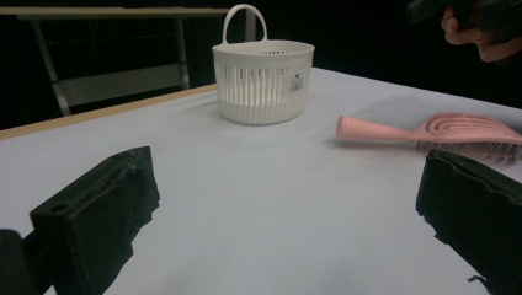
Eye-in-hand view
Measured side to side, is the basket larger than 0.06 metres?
Yes.
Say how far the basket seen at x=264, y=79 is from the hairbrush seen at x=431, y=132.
Roughly 0.217 metres.
